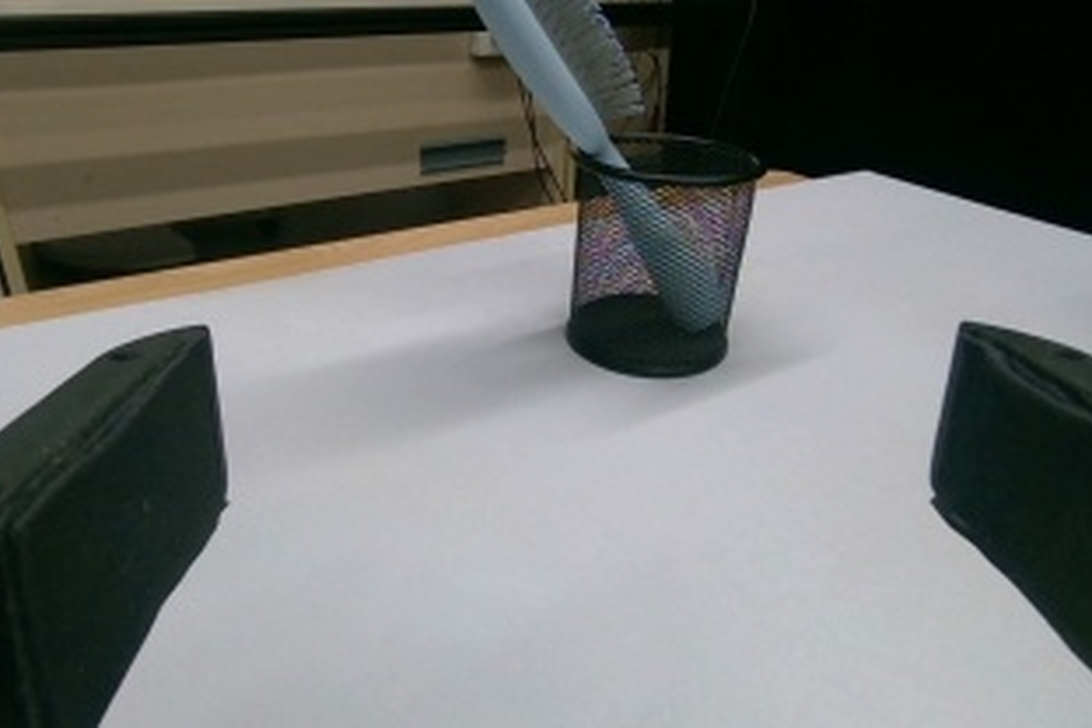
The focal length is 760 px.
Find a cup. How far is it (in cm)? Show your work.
Position in the image: (666, 208)
Edges: (575, 252), (739, 259)
Span in pixels = sqrt((739 - 575)**2 + (259 - 252)**2) = 164 px
True span ~ 7.5 cm
Depth = focal length * true span / span in pixels = 760 * 7.5 / 164 = 34.8 cm
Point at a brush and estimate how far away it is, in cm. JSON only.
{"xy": [537, 8], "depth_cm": 30.4}
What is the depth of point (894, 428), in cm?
32.3
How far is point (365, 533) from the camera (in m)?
0.26
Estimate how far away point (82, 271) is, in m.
1.86
